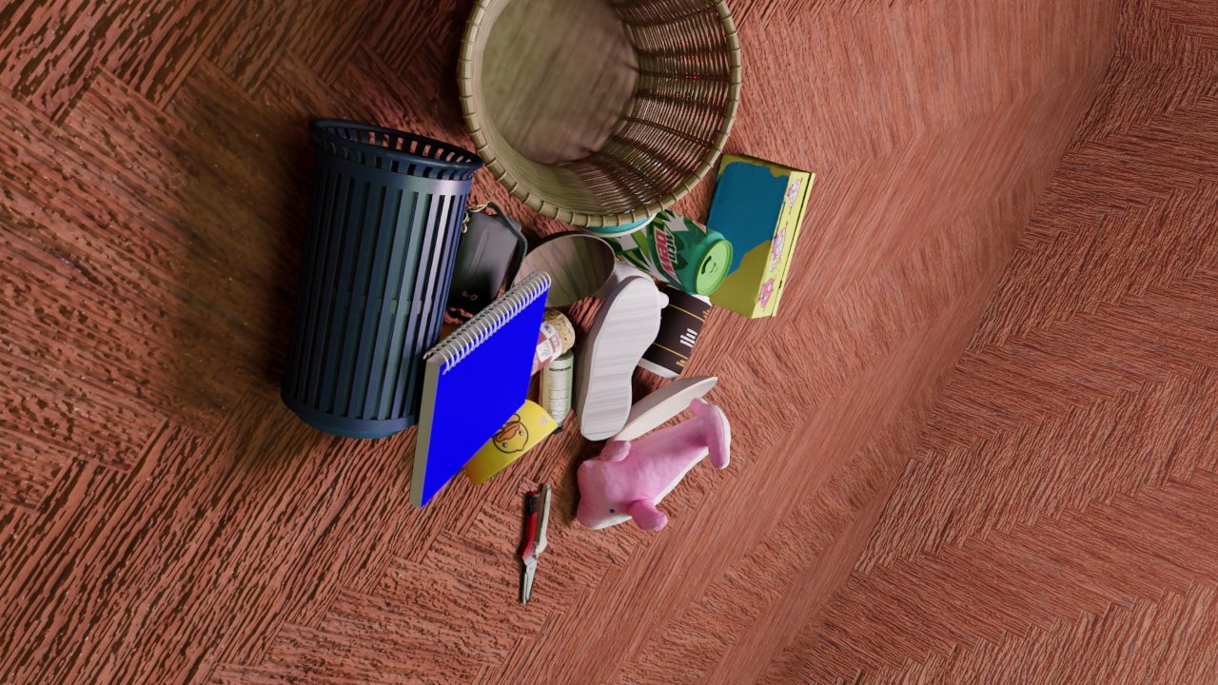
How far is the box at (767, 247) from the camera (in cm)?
127.4
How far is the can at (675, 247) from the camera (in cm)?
108.0
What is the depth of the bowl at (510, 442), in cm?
100.3
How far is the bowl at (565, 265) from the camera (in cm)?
99.6
